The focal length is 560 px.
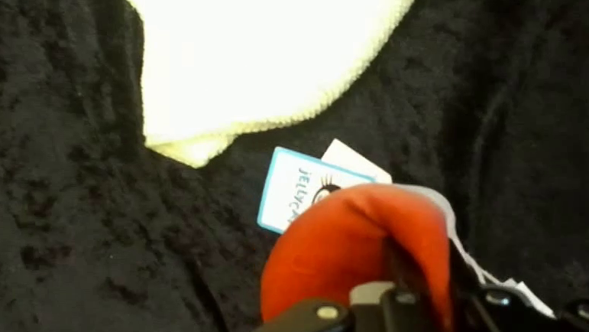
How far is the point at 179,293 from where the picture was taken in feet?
0.762

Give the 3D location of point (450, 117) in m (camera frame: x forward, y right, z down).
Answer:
(0.204, 0.057, -0.018)

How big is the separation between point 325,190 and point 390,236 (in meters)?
0.065

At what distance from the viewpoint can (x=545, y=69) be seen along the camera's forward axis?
0.196 meters

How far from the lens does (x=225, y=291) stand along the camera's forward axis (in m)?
0.229

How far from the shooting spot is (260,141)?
0.713ft

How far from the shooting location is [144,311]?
0.236 meters

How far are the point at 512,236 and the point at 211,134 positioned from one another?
0.119 m

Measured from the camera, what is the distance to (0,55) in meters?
0.230

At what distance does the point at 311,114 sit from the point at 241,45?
0.114ft

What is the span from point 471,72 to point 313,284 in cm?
9.9

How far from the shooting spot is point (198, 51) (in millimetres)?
205

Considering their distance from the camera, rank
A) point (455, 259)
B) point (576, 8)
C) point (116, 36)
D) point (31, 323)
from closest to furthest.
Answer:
point (455, 259), point (576, 8), point (116, 36), point (31, 323)

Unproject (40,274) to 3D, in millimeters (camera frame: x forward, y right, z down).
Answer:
(241, -108, 46)

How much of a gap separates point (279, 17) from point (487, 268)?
12.0 cm

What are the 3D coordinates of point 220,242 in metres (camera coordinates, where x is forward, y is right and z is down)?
(0.226, -0.030, 0.031)

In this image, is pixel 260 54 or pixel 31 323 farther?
pixel 31 323

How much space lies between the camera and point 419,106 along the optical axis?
8.07 inches

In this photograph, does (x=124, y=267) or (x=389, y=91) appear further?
(x=124, y=267)

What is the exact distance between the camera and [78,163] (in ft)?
0.759

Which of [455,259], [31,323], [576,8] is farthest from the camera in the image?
[31,323]

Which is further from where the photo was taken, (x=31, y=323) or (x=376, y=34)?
(x=31, y=323)

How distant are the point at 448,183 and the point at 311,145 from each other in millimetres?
54
